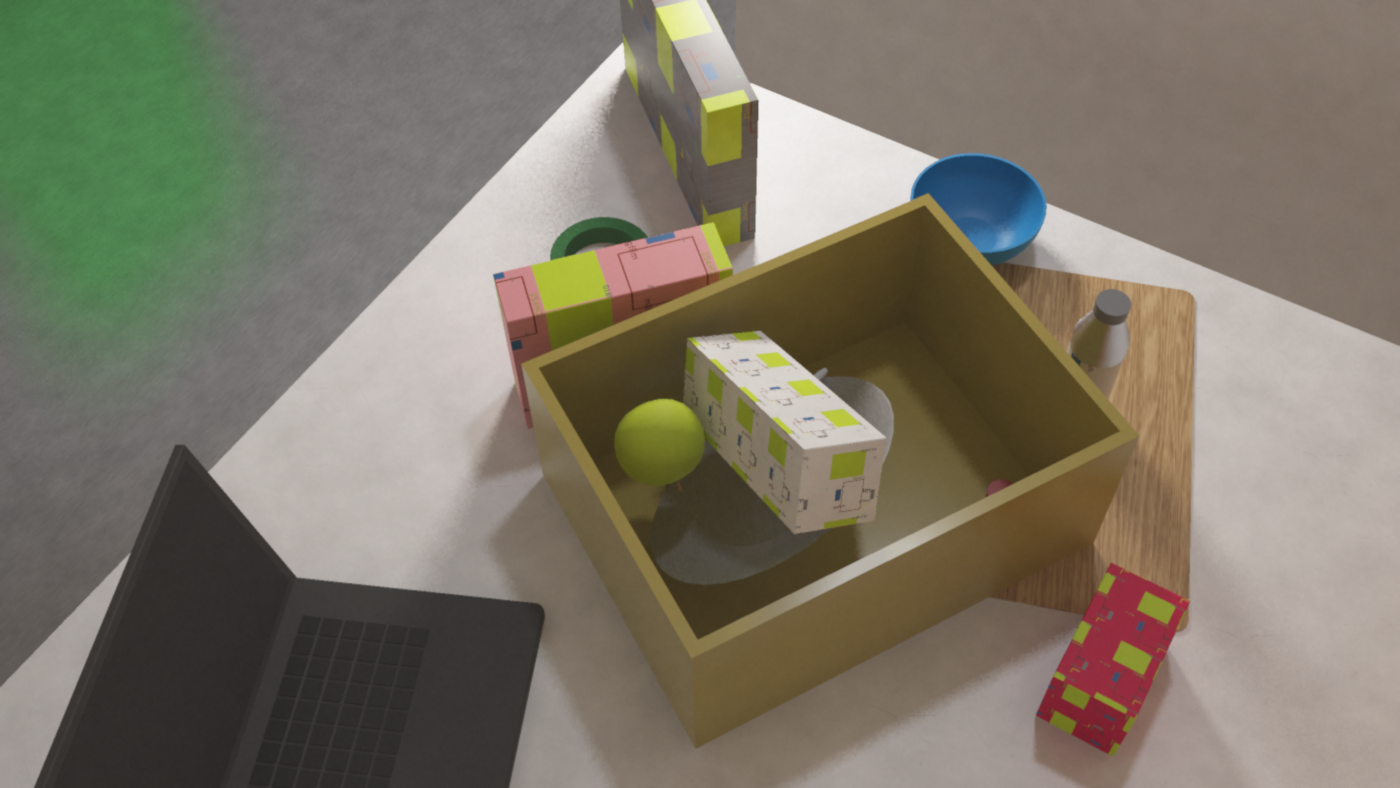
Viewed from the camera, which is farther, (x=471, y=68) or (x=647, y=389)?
(x=471, y=68)

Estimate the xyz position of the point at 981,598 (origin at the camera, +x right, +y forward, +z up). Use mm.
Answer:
(242, 1209, -176)

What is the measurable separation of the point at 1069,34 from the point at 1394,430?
603 millimetres

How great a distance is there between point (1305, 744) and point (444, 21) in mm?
2496

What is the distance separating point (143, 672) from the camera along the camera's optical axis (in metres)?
1.013

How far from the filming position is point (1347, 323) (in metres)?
1.729

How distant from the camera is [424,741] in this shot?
1136 mm

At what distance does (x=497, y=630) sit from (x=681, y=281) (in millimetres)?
338

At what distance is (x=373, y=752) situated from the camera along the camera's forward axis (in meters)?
1.131

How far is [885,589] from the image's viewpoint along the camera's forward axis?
1085 mm

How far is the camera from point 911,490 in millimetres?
1277

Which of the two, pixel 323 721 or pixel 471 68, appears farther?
pixel 471 68

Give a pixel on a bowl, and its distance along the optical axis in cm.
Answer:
(986, 201), 147.2 cm

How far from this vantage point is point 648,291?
4.003 ft

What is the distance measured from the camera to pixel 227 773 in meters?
1.118

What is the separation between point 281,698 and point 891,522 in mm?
544

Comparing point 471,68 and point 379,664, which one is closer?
point 379,664

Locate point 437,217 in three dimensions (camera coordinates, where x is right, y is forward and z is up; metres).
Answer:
(-0.517, 2.764, 0.347)
